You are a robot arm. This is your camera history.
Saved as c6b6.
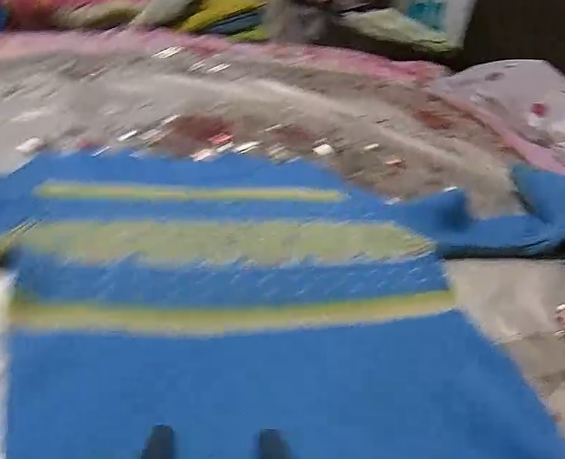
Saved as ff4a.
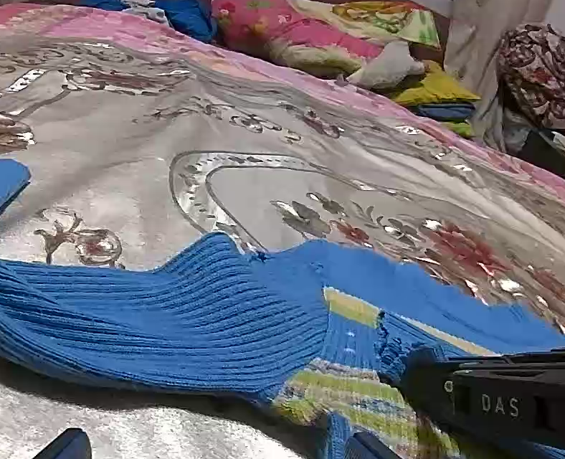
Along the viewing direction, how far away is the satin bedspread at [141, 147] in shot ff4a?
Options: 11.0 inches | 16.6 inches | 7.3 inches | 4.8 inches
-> 16.6 inches
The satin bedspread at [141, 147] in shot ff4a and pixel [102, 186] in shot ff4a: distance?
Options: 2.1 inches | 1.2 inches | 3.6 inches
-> 3.6 inches
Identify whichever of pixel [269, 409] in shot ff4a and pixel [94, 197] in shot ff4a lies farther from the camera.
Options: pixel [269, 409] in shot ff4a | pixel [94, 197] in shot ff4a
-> pixel [94, 197] in shot ff4a
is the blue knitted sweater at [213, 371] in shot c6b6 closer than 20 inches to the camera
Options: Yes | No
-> Yes
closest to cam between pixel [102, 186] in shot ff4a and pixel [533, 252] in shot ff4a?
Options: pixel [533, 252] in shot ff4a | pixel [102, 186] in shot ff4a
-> pixel [102, 186] in shot ff4a
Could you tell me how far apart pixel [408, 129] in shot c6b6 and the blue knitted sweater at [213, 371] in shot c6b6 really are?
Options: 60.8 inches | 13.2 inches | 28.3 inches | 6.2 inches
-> 28.3 inches
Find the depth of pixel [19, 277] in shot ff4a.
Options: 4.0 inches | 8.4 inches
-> 8.4 inches
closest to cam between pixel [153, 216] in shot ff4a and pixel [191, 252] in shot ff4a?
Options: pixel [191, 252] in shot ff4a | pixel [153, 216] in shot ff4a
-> pixel [191, 252] in shot ff4a
